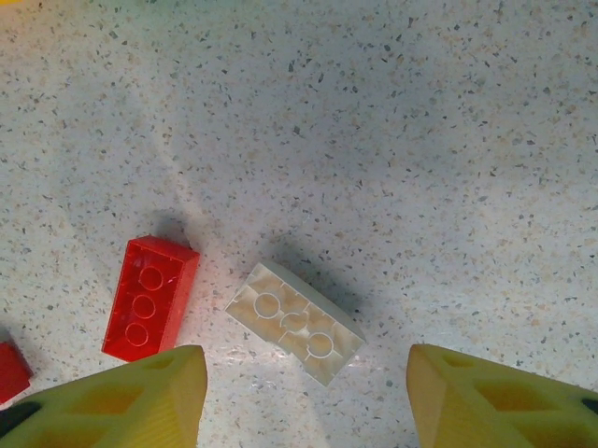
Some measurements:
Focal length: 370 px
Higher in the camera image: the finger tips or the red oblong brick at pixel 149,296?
the red oblong brick at pixel 149,296
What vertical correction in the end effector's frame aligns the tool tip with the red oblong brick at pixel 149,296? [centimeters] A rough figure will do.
down 4 centimeters
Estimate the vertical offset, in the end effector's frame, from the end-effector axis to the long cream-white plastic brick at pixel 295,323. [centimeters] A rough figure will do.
down 5 centimeters
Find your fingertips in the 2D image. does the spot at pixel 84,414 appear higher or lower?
lower
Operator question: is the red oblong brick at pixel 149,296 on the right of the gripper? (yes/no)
no
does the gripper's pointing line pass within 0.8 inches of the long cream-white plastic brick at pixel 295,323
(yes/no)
no
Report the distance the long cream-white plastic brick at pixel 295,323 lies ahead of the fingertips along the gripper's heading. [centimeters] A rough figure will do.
7 centimeters
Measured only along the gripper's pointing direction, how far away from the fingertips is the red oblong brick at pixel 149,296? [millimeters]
83 millimeters
